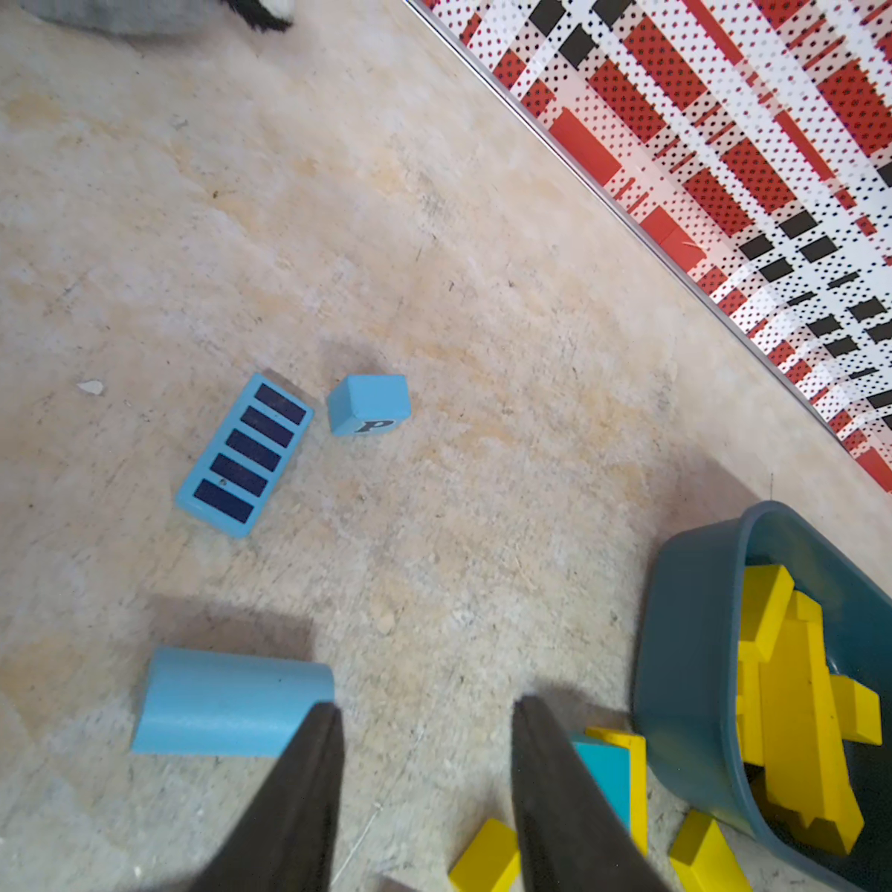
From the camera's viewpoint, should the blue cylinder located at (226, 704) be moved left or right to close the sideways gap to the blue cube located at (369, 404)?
Right.

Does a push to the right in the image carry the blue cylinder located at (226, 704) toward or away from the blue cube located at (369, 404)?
Toward.

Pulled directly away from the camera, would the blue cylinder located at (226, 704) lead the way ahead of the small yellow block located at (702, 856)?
No.

